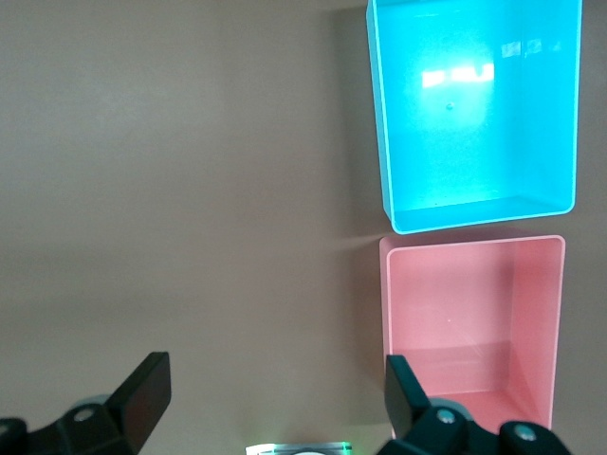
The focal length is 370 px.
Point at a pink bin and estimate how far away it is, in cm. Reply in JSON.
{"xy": [470, 298], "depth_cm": 60.9}
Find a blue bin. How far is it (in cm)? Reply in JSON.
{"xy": [477, 76], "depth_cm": 53.7}
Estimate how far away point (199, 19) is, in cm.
52.2
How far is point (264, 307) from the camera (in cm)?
61.4
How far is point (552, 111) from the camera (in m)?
0.485
